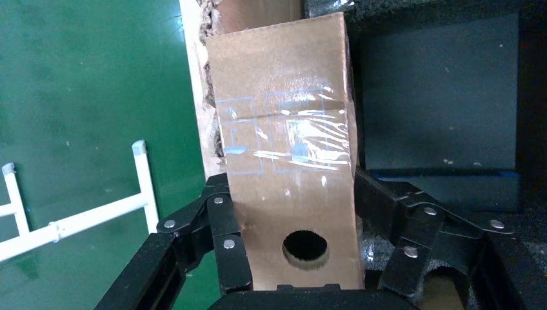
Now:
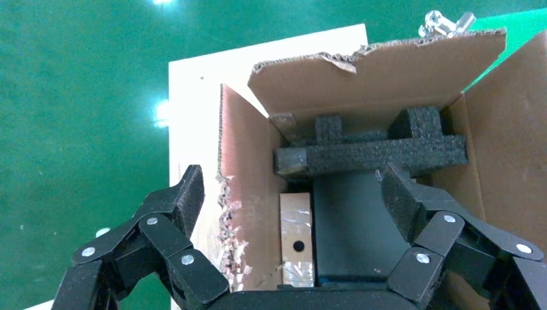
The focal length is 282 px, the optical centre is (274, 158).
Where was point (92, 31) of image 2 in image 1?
out of view
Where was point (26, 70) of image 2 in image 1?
out of view
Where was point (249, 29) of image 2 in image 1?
out of view
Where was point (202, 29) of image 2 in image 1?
out of view
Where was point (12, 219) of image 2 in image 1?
[58, 135]
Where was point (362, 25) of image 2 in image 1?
out of view
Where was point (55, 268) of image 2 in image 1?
[103, 182]
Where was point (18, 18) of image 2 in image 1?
out of view
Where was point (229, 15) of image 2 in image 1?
out of view
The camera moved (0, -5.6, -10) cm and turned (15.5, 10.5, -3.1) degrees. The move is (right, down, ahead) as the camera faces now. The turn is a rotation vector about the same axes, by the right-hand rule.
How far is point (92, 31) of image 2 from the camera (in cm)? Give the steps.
Match in image 1: out of view, so can't triangulate
Depth by eye: about 55.9 cm
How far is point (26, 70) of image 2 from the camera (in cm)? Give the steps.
Match in image 1: out of view, so can't triangulate
Depth by eye: about 59.3 cm
